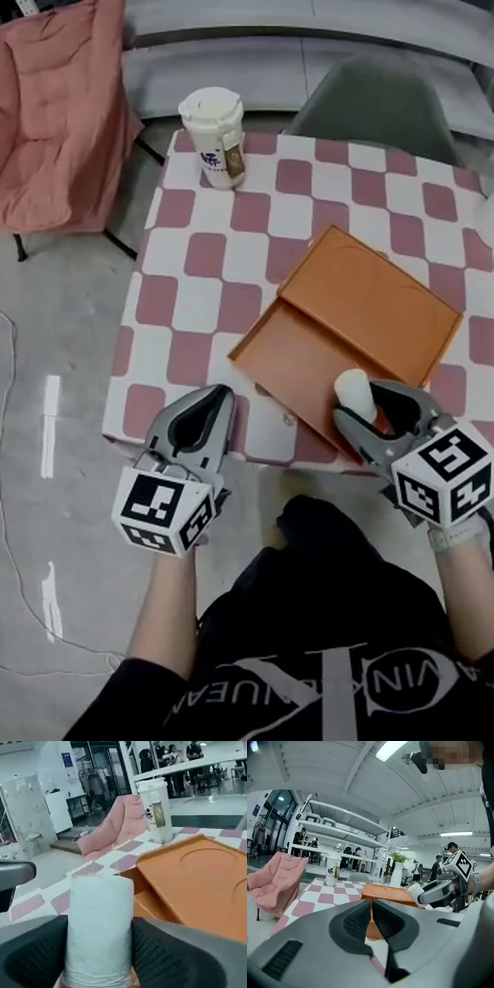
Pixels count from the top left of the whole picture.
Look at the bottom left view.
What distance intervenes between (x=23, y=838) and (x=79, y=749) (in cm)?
330.1

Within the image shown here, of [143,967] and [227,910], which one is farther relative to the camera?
[227,910]

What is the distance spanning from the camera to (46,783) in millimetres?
3663

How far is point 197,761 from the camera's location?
1.04m

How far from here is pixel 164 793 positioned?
0.43 meters

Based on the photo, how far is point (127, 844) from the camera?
0.56 meters

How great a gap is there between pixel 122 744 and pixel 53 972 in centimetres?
169.0

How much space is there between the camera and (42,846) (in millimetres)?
3533

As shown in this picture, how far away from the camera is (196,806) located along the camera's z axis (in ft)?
4.67

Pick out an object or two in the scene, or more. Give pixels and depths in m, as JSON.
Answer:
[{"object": "cylinder", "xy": [100, 927], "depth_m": 0.087}, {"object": "lid", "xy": [244, 895], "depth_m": 0.153}]

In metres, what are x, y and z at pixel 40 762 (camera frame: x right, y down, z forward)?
(-2.209, -2.733, 3.428)

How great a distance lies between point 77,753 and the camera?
4.11 m

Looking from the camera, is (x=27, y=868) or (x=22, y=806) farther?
(x=22, y=806)

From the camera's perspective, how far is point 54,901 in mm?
341

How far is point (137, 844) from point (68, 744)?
5098 mm

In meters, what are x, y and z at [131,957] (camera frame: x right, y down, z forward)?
(0.006, 0.058, 0.096)

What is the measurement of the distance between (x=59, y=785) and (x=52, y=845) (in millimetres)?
1849

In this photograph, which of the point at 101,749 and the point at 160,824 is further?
the point at 101,749
